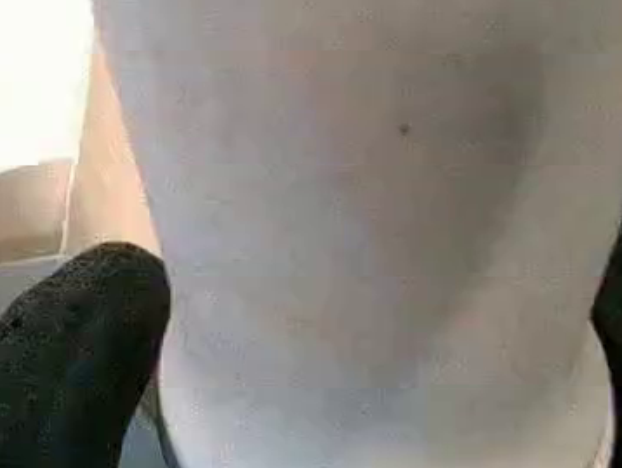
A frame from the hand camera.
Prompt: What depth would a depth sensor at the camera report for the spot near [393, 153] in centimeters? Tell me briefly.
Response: I'd estimate 4.3 centimetres.

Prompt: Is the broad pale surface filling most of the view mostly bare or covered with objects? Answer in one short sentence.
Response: It is mostly bare.

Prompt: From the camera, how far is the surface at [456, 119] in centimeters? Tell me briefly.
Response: 4.2 centimetres or so.

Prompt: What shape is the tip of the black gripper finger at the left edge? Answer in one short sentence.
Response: The tip is rounded.

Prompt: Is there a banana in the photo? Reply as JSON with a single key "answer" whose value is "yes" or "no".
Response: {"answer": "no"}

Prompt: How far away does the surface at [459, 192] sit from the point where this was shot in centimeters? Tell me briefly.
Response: Estimated at 4.5 centimetres.

